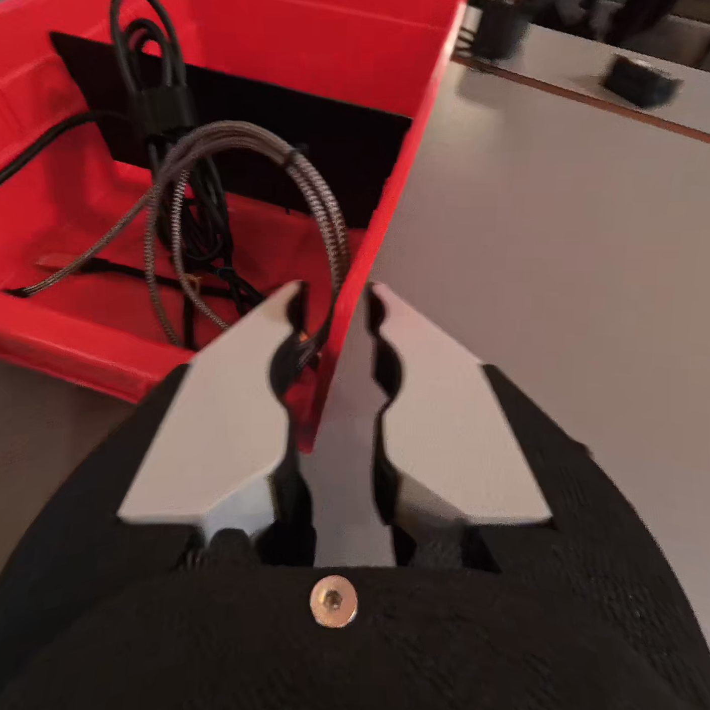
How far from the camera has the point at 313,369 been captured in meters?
0.139

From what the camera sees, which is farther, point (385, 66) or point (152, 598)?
point (385, 66)

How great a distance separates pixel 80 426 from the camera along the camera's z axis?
0.585 feet

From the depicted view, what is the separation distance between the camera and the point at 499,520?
2.64 inches

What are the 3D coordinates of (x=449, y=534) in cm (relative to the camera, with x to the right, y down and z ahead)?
(1.4, 2.7, 6.6)

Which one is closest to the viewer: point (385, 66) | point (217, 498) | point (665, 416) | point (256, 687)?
point (256, 687)

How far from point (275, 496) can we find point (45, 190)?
0.244 m

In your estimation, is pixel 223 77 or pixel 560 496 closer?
pixel 560 496

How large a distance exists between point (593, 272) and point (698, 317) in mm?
61

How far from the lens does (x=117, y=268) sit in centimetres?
20.7

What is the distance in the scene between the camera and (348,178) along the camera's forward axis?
0.214 metres

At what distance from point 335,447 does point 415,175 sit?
0.716 feet

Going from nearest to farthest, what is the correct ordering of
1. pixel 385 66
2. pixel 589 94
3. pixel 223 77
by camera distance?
pixel 223 77 → pixel 385 66 → pixel 589 94

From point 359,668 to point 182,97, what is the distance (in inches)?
8.30

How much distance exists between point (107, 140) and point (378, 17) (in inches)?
7.58

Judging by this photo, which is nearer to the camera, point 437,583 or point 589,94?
point 437,583

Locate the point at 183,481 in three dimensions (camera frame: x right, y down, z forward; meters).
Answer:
(-0.030, 0.021, 0.070)

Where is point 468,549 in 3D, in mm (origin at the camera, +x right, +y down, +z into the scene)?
(17, 30, 68)

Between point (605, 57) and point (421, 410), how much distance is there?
57.9 cm

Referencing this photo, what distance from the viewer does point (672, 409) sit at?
0.214 metres

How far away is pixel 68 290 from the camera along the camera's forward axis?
203 millimetres

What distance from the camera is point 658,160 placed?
341 mm

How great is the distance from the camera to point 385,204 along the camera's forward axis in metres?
0.123
